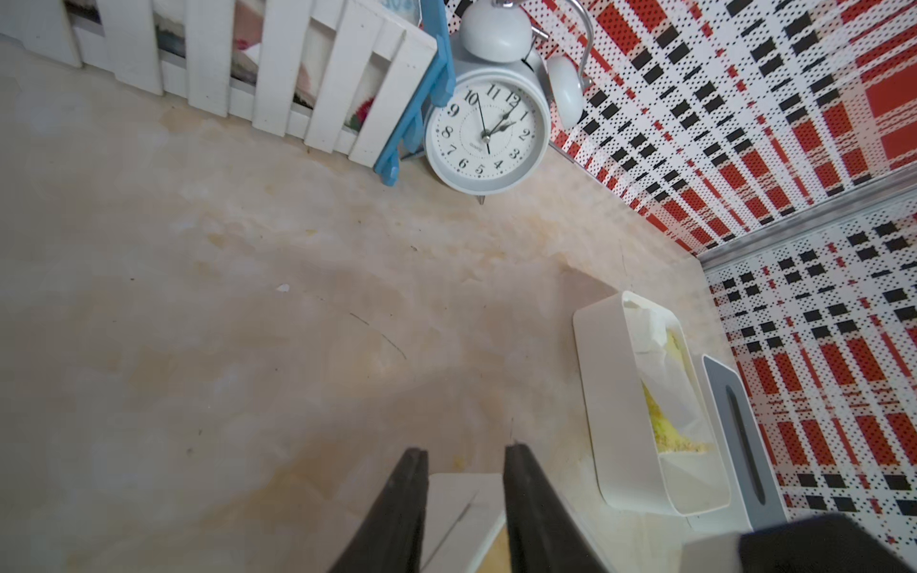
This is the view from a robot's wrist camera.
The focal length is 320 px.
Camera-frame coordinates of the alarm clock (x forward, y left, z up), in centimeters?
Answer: 26.1, -2.1, 11.3
